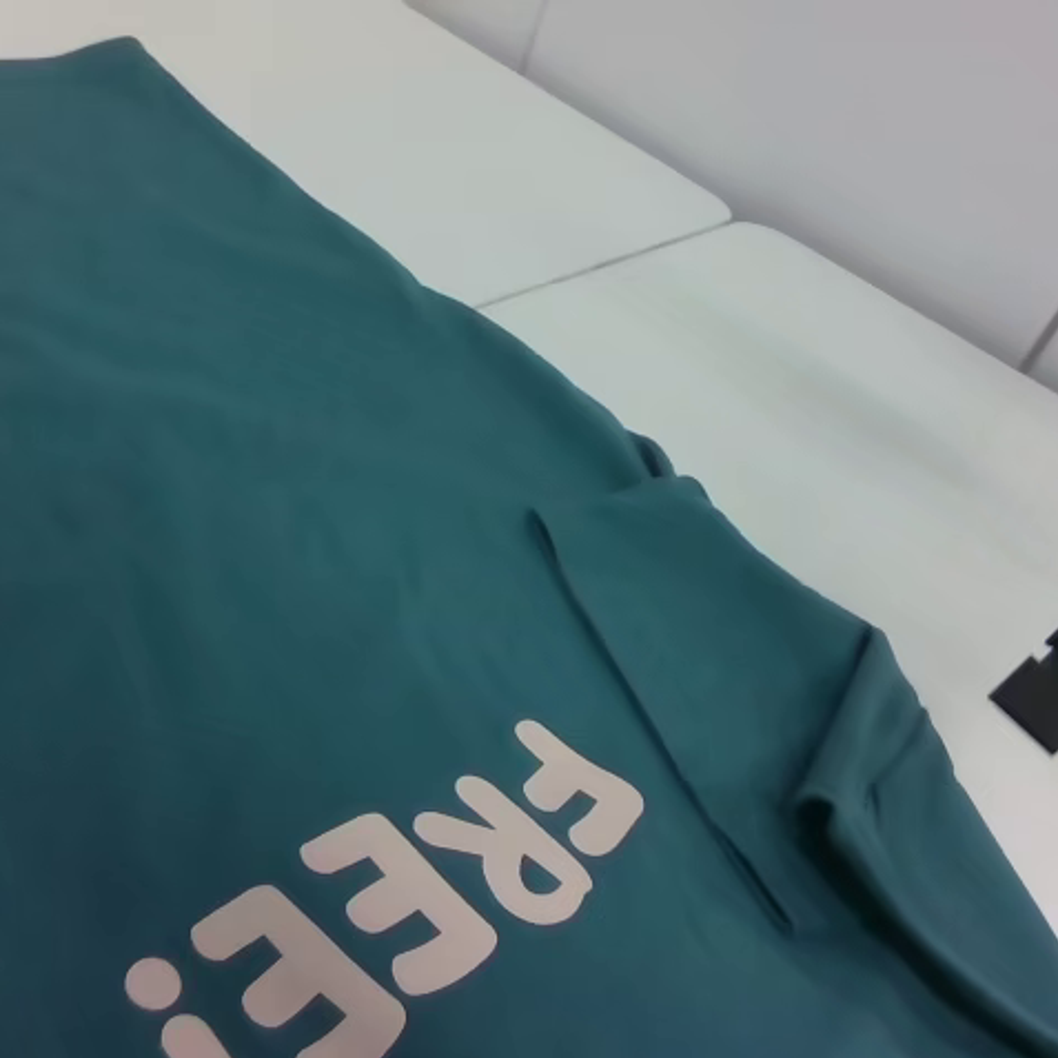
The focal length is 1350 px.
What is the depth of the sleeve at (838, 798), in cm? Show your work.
Actual span ≈ 22.4 cm
Opposite edges: (642, 486), (980, 1023)
Apparent span = √((980 − 642)² + (1023 − 486)²) = 635 px
Depth = focal length × actual span / apparent span = 1350 × 22.4 / 635 = 47.6 cm
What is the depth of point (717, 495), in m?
0.577
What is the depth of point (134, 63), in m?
0.726
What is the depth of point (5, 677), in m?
0.383
